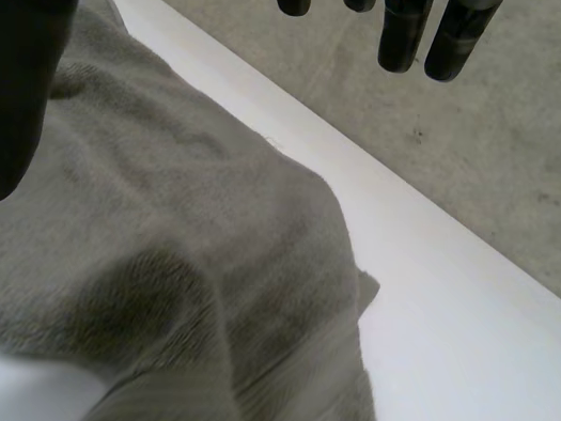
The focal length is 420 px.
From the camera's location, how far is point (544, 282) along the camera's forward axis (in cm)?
66.0

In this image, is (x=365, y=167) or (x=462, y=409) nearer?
(x=462, y=409)

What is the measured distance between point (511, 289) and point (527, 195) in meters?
0.150

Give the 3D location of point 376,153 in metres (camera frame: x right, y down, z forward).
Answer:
(0.166, -0.099, 0.732)

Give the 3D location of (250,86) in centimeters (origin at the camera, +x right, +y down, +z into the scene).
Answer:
(-5.1, -21.0, 70.1)

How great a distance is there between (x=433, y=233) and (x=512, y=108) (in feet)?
0.726

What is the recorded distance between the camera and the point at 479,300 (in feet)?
1.737

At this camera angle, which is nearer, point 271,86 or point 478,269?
point 478,269

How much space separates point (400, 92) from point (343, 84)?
9.9 cm

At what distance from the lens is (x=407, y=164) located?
713 mm

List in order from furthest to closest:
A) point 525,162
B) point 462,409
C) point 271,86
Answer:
1. point 271,86
2. point 525,162
3. point 462,409

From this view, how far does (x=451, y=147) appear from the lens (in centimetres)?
67.6

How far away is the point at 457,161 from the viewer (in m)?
0.677

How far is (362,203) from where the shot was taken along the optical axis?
570 millimetres

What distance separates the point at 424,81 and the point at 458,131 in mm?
96

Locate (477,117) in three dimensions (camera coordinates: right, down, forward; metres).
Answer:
(0.301, -0.143, 0.648)

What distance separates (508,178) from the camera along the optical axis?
64.9cm

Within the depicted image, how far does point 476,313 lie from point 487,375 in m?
0.089

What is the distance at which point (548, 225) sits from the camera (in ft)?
2.098

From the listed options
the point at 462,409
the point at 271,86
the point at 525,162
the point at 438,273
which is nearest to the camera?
the point at 462,409

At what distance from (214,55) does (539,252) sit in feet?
2.036

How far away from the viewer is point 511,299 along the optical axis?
0.573 m

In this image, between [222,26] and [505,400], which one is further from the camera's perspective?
[222,26]
